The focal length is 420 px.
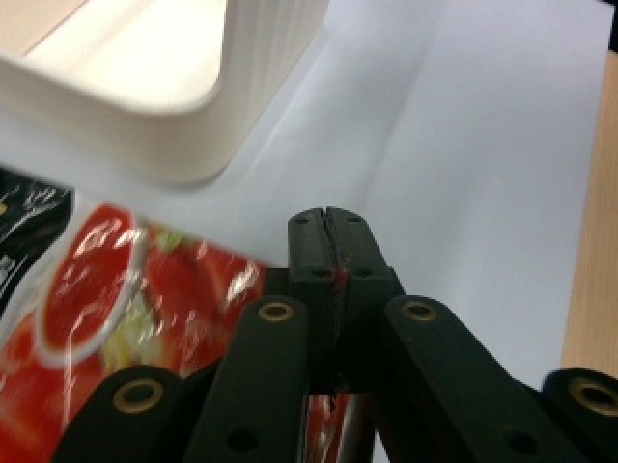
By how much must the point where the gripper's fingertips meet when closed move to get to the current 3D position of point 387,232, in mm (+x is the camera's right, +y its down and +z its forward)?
(28, -7, 52)

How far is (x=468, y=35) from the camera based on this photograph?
224 mm

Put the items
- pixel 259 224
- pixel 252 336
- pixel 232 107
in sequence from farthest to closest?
pixel 259 224
pixel 232 107
pixel 252 336

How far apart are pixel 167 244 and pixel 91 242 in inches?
0.86

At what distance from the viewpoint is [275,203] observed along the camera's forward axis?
0.541 feet

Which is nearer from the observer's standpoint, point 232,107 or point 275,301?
point 275,301

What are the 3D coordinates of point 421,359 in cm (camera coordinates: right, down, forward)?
(1.6, 1.9, 6.2)

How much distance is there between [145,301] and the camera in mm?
106

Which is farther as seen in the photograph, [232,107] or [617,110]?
[617,110]

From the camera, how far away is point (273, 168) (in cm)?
17.2

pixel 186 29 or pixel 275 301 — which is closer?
pixel 275 301

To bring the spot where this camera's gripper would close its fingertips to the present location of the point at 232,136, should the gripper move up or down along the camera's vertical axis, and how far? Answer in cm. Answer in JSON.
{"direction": "up", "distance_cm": 4.1}

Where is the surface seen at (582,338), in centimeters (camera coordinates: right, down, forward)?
(10.2, 4.0, 16.2)

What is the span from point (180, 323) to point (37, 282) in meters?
0.043

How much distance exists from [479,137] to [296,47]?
0.091 metres

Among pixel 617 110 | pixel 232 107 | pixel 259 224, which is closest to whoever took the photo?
pixel 232 107

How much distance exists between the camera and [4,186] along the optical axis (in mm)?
127

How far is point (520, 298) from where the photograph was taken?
0.161 meters

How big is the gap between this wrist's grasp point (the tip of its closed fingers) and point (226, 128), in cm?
5.6

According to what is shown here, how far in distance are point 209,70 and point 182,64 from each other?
0.013m

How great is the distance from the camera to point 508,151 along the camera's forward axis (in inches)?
7.60

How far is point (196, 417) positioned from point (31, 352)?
6.5 cm

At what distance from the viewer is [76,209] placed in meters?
0.125

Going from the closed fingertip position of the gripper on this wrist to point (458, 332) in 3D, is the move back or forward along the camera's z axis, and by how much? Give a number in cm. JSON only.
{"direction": "back", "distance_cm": 4.5}

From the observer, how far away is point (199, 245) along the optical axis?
0.390ft

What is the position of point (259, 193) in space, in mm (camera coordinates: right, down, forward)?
(-20, -15, 166)

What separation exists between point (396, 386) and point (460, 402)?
1.6 centimetres
